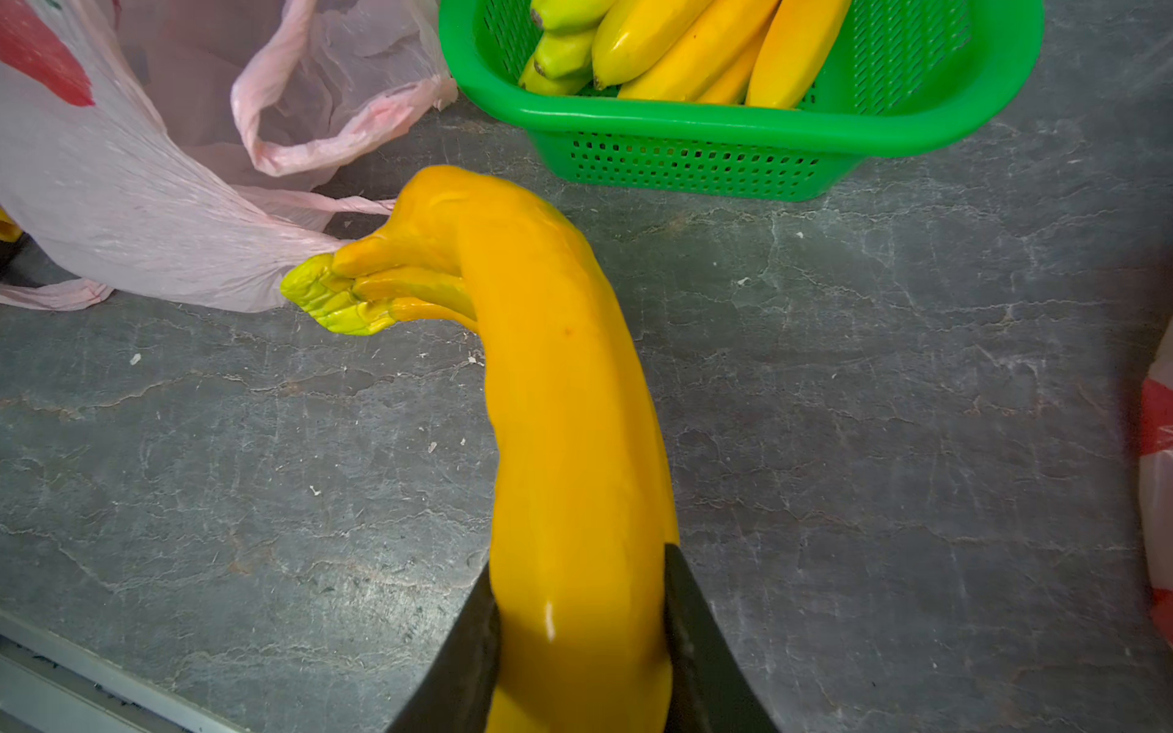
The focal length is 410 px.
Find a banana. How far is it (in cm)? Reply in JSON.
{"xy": [686, 85], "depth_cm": 22.0}
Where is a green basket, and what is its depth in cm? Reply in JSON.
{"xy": [926, 67], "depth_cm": 21.1}
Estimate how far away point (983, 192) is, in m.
0.26
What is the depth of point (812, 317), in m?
0.25
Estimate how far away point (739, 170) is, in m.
0.23
